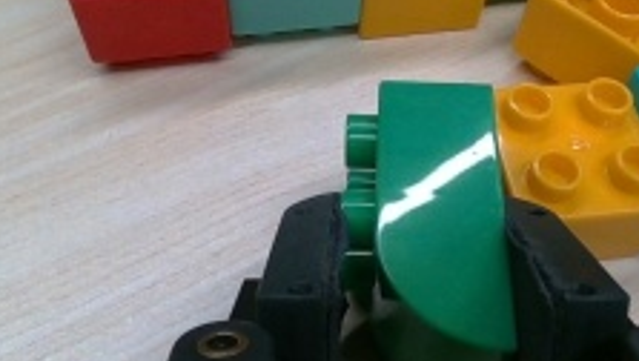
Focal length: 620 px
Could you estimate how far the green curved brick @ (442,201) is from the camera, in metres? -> Roughly 0.088 m from the viewpoint.
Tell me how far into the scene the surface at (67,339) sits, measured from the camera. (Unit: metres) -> Approximately 0.114 m.
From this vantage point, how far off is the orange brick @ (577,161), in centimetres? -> Roughly 10.9 cm.
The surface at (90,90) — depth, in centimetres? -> Looks like 14.9 cm.
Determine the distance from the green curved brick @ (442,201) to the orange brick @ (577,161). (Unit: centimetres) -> Best guess: 3.6 cm.
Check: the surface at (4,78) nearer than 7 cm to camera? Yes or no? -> no
